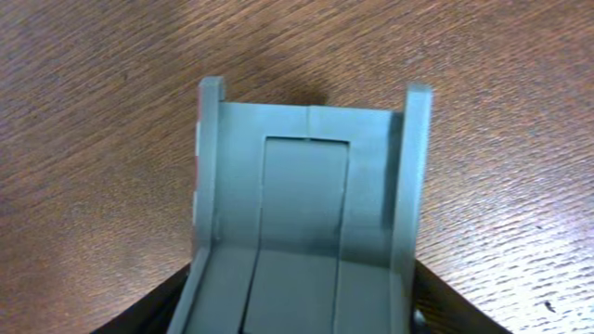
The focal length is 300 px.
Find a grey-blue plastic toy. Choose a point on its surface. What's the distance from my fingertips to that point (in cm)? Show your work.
Where the fingertips would meet: pixel (293, 276), depth ≈ 9.5 cm
Grey-blue plastic toy: pixel (312, 168), depth ≈ 7.0 cm
Forward = object depth − fingertip depth = 7.0 − 9.5 = -2.5 cm
Right of the fingertips ≈ 0.4 cm
Down from the fingertips ≈ -3.4 cm
Straight-line distance = √(forward² + right² + down²) = √((-2.5)² + 0.4² + (-3.4)²) = 4.2 cm
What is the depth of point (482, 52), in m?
0.113
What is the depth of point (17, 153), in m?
0.148
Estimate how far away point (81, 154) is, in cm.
14.2
